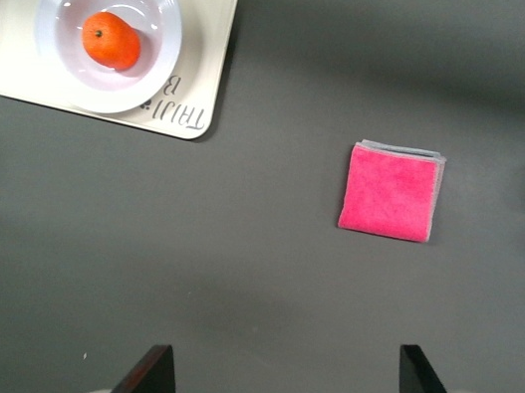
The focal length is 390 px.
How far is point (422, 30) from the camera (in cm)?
51.2
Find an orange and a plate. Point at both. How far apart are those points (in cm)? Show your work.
Orange: pixel (111, 41), depth: about 50.5 cm
Plate: pixel (153, 74), depth: about 55.4 cm
Difference in the image plane: about 4.6 cm
Depth difference = 55.4 - 50.5 = 4.9 cm
Distance = sqrt(difference in the image plane^2 + depth difference^2) = sqrt(4.6^2 + 4.9^2) = 6.7 cm
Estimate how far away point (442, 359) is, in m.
0.54
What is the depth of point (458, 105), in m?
0.51
